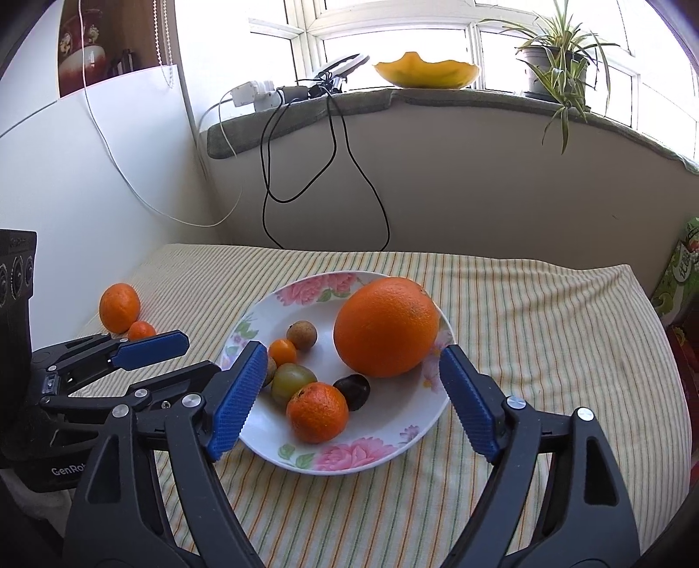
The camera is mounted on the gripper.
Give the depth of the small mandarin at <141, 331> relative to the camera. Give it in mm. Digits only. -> 228
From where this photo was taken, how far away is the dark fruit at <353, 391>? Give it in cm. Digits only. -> 16.3
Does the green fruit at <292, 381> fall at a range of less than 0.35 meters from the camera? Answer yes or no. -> yes
